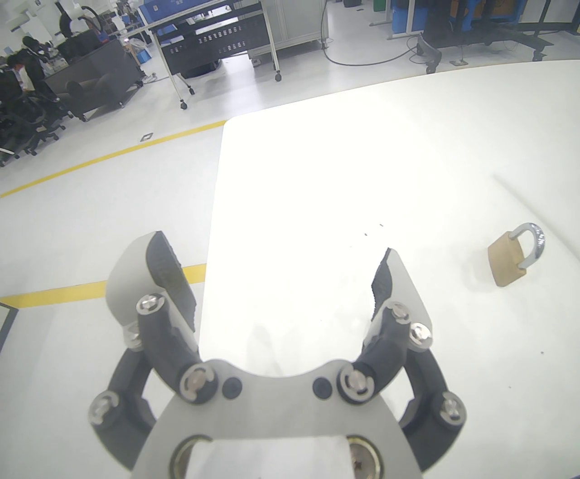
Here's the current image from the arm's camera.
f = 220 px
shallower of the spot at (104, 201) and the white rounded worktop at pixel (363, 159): white rounded worktop at pixel (363, 159)
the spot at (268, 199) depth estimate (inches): 13
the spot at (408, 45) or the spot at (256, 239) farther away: spot at (408, 45)
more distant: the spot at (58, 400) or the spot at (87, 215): spot at (87, 215)
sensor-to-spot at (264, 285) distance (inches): 10
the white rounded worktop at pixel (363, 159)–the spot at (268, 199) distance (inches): 6
